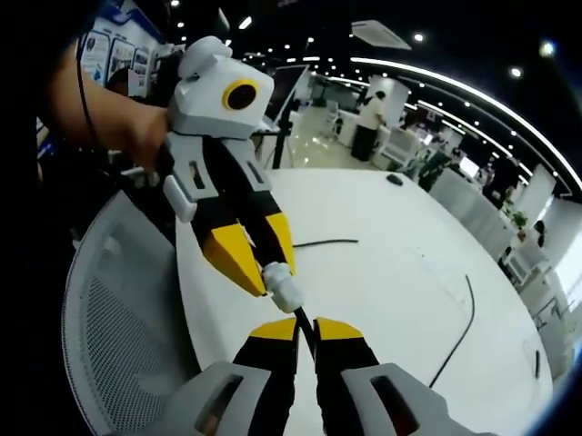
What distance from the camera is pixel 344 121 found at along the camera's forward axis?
147.03 inches

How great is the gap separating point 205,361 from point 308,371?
150mm

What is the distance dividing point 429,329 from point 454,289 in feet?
0.673

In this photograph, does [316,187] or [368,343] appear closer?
[368,343]

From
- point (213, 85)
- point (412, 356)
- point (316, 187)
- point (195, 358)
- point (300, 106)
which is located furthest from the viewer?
point (300, 106)

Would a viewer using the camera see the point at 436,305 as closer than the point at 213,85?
No

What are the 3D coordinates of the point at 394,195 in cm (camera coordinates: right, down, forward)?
(41.5, -13.2, 76.5)

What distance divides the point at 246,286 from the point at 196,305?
22.4 centimetres

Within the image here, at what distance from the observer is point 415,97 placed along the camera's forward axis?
4300 millimetres

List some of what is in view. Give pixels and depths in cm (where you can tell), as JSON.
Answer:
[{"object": "gland", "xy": [284, 289], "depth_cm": 10.9}, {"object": "thin black cable", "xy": [306, 325]}]

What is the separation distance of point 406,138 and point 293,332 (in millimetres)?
3081

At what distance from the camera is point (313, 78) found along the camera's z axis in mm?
4552

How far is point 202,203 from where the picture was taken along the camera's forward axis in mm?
104

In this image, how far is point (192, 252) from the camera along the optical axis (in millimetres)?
335

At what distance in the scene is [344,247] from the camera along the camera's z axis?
44.8cm

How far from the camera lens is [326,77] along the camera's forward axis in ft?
15.358

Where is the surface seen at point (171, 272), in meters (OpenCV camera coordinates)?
(-0.238, 0.088, 0.295)

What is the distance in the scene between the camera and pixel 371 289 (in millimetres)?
367
